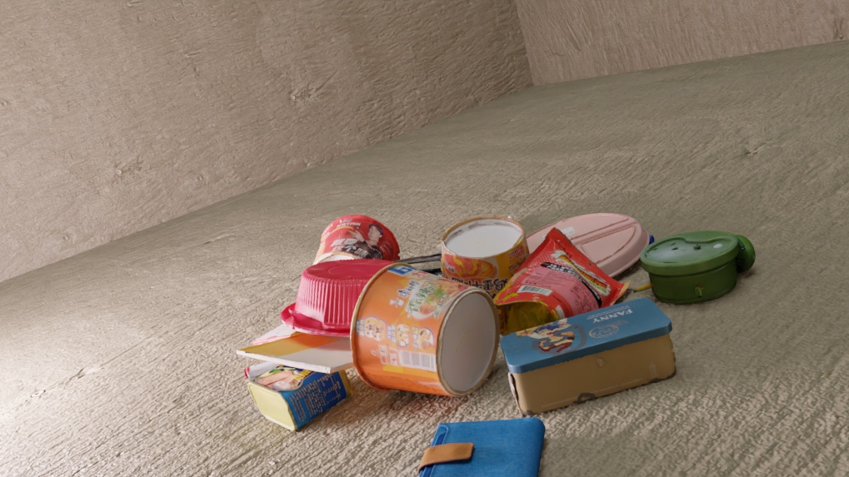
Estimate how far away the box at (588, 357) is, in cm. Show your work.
Endpoints: (508, 379), (670, 332)
True span ~ 17.5 cm
Span in the image = sqrt((670 - 508)**2 + (379 - 332)**2) = 169 px
Focal length ~ 760 px
Distance from the camera = focal length * true span / span in the image = 760 * 17.5 / 169 = 78.7 cm
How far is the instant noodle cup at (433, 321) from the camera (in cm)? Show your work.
Endpoints: (350, 331), (499, 331)
True span ~ 16.7 cm
Span in the image = 499 - 350 = 149 px
Distance from the camera = focal length * true span / span in the image = 760 * 16.7 / 149 = 85.2 cm
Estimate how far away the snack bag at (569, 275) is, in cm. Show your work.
Endpoints: (576, 247), (502, 335)
True span ~ 14.1 cm
Span in the image = sqrt((576 - 502)**2 + (335 - 247)**2) = 115 px
Distance from the camera = focal length * true span / span in the image = 760 * 14.1 / 115 = 93.2 cm
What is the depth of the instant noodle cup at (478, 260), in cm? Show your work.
Endpoints: (440, 254), (529, 254)
True span ~ 11.6 cm
Span in the image = 529 - 440 = 89 px
Distance from the camera = focal length * true span / span in the image = 760 * 11.6 / 89 = 99.1 cm
